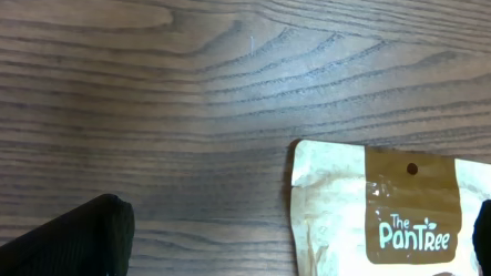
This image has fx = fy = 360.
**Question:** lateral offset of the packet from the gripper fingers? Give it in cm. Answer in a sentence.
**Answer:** The lateral offset of the packet from the gripper fingertips is 5.2 cm to the right.

